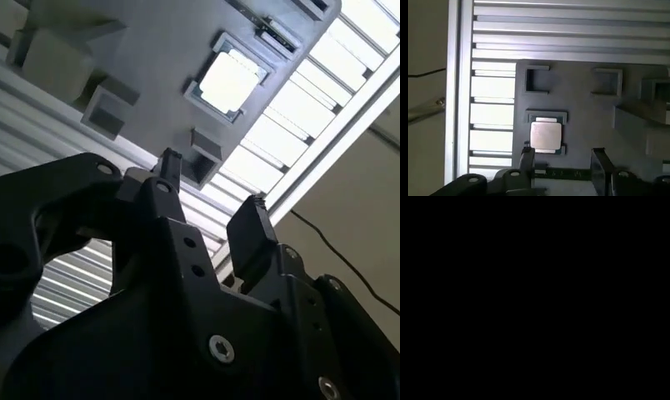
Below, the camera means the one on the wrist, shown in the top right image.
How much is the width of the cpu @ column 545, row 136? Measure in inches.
approx. 1.7 in
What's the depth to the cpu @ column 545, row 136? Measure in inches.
approx. 13.0 in
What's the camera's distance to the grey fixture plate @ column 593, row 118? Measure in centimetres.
approx. 34.4 cm
